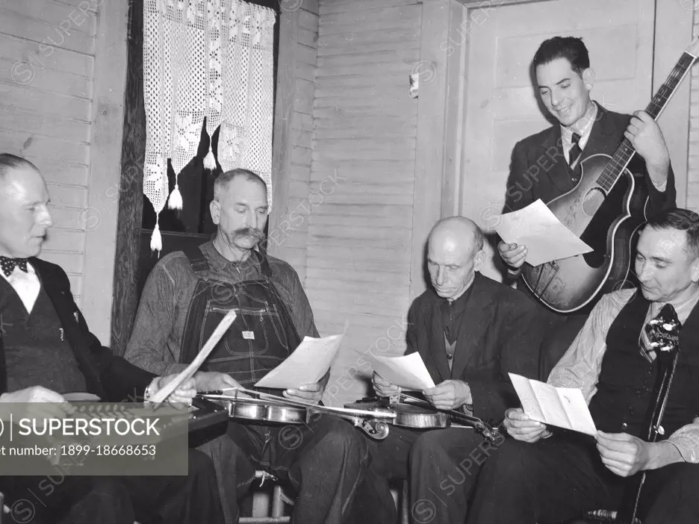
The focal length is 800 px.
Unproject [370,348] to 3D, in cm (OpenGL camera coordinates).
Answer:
(12, -49, -452)

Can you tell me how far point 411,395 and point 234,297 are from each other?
84 cm

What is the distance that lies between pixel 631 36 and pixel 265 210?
6.61 feet

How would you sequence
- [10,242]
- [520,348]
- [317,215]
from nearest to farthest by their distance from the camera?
[10,242] < [520,348] < [317,215]

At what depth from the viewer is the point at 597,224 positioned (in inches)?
136

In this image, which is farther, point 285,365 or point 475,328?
point 475,328

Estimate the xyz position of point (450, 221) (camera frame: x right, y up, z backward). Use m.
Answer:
(0.43, 0.17, -3.39)

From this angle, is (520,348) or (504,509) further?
(520,348)

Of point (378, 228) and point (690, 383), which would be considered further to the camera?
point (378, 228)

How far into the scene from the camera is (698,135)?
3.66 metres

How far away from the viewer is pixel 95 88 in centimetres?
354

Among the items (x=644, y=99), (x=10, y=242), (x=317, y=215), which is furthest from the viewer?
(x=317, y=215)

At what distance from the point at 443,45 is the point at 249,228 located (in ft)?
5.53

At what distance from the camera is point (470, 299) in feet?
11.1

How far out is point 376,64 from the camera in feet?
15.0

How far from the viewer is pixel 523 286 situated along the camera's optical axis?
371cm

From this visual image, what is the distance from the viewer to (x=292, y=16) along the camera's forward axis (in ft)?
14.8

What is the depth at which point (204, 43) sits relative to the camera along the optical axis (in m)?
3.95

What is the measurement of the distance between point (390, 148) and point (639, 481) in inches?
96.7

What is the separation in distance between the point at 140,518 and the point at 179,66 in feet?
7.06

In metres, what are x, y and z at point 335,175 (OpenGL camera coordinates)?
(-0.08, 0.51, -4.68)

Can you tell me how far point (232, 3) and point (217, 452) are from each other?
2339 millimetres

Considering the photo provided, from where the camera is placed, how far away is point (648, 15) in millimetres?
3879
